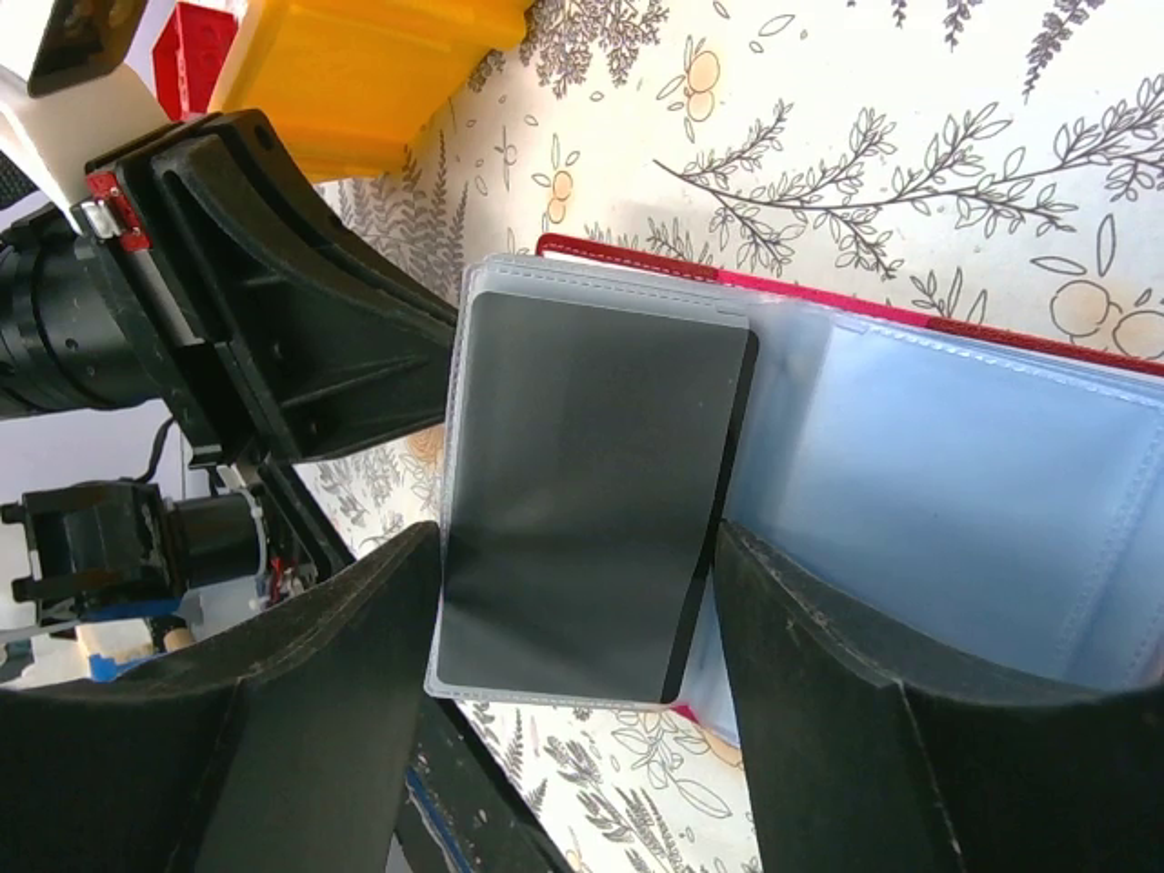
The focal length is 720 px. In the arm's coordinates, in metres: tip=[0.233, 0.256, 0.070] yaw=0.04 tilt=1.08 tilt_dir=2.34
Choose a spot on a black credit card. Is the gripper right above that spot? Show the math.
Black credit card: at (592, 453)
Spot straight below the gripper: (575, 538)
Error right in the picture ≈ 0.009 m
Error up in the picture ≈ 0.019 m
Picture right, in the arm's axes = (cos(yaw), sin(yaw)) = (cos(0.04), sin(0.04)) = (0.999, 0.040)
Picture up, in the arm's axes = (-sin(yaw), cos(yaw)) = (-0.040, 0.999)
Move = error right × picture right + error up × picture up = 0.009 × (0.999, 0.040) + 0.019 × (-0.040, 0.999) = (0.008, 0.019) m
New position = tip + move = (0.233, 0.256) + (0.008, 0.019) = (0.241, 0.275) m
Distance to move = √(0.008² + 0.019²) = 0.021 m
Lined up (within 0.02 m)? 0.021 ≥ 0.02, so no
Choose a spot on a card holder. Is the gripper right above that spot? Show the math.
Card holder: at (948, 453)
Spot straight below the gripper: (575, 538)
Error right in the picture ≈ 0.057 m
Error up in the picture ≈ 0.021 m
Picture right, in the arm's axes = (cos(yaw), sin(yaw)) = (cos(0.04), sin(0.04)) = (0.999, 0.040)
Picture up, in the arm's axes = (-sin(yaw), cos(yaw)) = (-0.040, 0.999)
Move = error right × picture right + error up × picture up = 0.057 × (0.999, 0.040) + 0.021 × (-0.040, 0.999) = (0.056, 0.023) m
New position = tip + move = (0.233, 0.256) + (0.056, 0.023) = (0.289, 0.279) m
Distance to move = √(0.056² + 0.023²) = 0.061 m
Lined up (within 0.02 m)? 0.061 ≥ 0.02, so no
